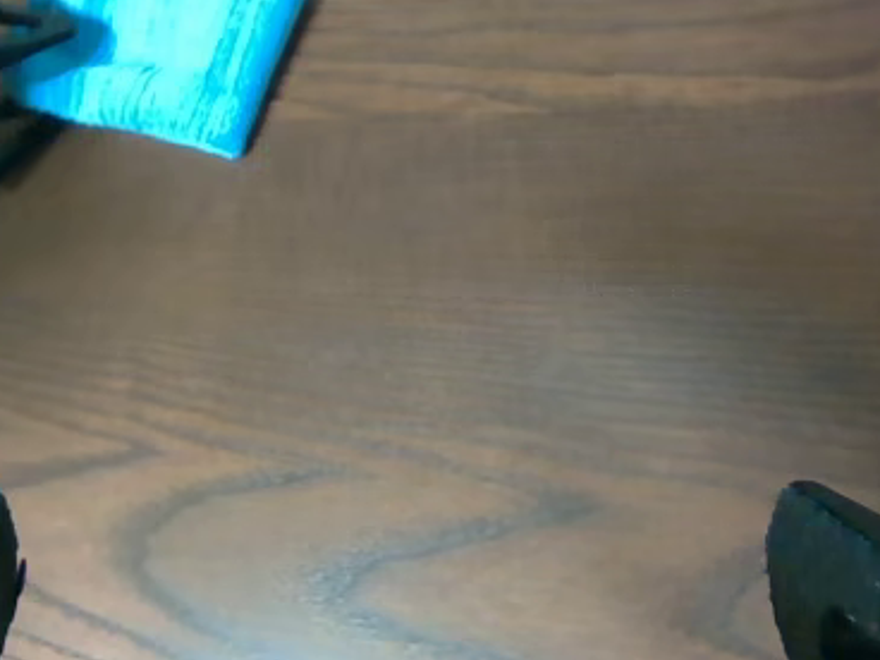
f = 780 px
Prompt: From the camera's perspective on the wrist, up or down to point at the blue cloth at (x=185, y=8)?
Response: up

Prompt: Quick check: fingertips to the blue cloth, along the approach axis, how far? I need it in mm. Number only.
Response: 371

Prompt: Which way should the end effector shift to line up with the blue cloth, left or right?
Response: left

